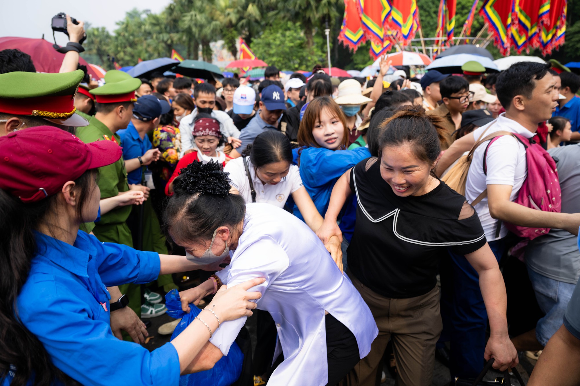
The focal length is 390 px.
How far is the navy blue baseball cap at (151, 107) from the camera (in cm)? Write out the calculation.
Opposite edges: (132, 109), (170, 109)
True span: about 23.9 cm
Span in pixels = 170 - 132 = 38 px
Depth = focal length * true span / span in pixels = 390 * 23.9 / 38 = 245.3 cm
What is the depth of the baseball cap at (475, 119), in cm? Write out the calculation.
Opposite edges: (461, 122), (494, 118)
True span: about 20.5 cm
Span in pixels = sqrt((494 - 461)^2 + (122 - 118)^2) = 33 px
Depth = focal length * true span / span in pixels = 390 * 20.5 / 33 = 242.3 cm
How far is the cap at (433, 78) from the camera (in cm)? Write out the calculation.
Opposite edges: (421, 87), (447, 74)
True span: about 23.3 cm
Span in pixels = sqrt((447 - 421)^2 + (87 - 74)^2) = 29 px
Depth = focal length * true span / span in pixels = 390 * 23.3 / 29 = 313.3 cm
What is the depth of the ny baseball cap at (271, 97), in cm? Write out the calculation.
Opposite edges: (273, 84), (273, 110)
True span: about 17.9 cm
Span in pixels = 110 - 84 = 26 px
Depth = focal length * true span / span in pixels = 390 * 17.9 / 26 = 268.5 cm
